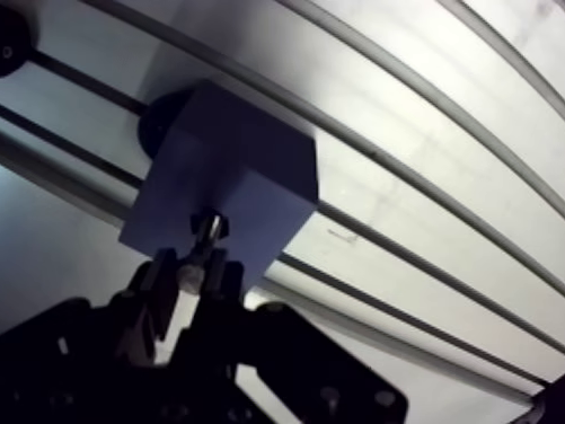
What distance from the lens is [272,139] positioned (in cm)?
21.9

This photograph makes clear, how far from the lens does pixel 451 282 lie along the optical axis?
0.317 metres

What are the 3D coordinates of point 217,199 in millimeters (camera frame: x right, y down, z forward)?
(-30, -6, 195)

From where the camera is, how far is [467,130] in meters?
0.245

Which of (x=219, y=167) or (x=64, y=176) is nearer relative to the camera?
(x=219, y=167)

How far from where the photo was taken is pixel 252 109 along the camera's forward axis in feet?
0.765

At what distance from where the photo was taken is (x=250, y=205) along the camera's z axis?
19.6 centimetres

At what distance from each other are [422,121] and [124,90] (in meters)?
0.176

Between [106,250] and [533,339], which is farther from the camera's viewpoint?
[533,339]

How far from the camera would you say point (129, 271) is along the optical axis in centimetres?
30.4

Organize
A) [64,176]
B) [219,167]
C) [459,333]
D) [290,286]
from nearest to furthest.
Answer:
[219,167]
[64,176]
[290,286]
[459,333]

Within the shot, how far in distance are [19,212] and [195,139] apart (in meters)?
0.189

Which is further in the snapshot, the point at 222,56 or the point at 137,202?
the point at 222,56

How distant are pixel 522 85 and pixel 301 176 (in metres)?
0.148

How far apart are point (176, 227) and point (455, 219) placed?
0.184 metres

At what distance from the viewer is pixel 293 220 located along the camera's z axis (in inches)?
7.85

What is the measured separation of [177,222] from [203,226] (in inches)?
0.70

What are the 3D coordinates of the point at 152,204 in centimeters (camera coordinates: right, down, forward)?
(-6.1, -0.4, 19.8)

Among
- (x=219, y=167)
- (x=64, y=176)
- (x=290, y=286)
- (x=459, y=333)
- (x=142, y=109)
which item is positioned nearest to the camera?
(x=219, y=167)

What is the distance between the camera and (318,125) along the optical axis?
25.0 centimetres

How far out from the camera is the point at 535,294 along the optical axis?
31.6 cm

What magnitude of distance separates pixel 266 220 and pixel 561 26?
0.672 feet

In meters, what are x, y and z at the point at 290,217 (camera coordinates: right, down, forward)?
(0.004, 0.002, 0.198)
